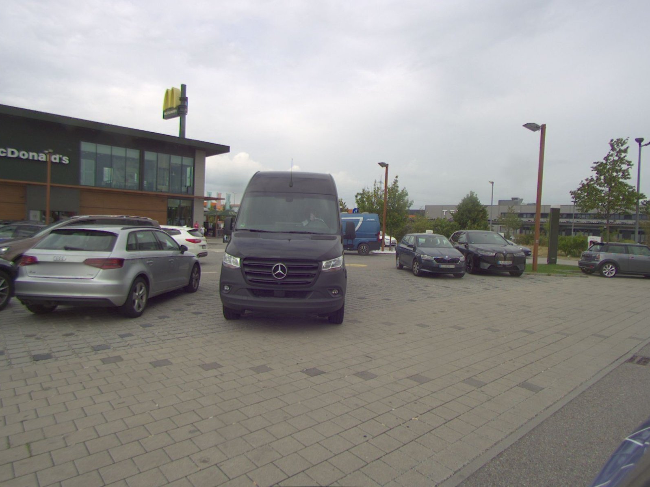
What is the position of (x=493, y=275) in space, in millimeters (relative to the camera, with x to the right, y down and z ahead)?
(6010, 1111, 14575)

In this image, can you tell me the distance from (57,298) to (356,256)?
17701 mm

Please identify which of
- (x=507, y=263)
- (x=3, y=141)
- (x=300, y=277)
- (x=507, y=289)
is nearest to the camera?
(x=300, y=277)

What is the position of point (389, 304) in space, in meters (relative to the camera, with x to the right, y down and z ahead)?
(1.32, 1.20, 8.32)

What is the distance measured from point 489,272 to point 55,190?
32.8 metres

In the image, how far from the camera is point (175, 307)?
719cm

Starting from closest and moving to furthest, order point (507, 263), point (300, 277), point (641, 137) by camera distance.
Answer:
1. point (300, 277)
2. point (507, 263)
3. point (641, 137)

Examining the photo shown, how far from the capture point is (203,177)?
136 ft

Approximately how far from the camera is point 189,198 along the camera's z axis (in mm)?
40686

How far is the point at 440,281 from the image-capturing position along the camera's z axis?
12.5 m

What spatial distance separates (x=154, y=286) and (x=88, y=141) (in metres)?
33.9

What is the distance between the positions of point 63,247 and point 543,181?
1691cm

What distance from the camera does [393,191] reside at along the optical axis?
28.5 m

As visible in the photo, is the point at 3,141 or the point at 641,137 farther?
the point at 3,141

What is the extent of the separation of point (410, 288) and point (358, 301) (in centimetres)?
260

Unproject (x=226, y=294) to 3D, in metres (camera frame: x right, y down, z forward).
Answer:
(-1.43, 0.72, 5.85)

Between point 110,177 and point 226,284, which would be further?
point 110,177

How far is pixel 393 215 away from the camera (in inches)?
1104

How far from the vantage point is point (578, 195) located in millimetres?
20590

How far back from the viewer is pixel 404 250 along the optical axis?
1556 cm

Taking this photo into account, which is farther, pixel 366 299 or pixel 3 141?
pixel 3 141

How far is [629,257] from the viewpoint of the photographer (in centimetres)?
1669

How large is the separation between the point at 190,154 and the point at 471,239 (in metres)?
31.6
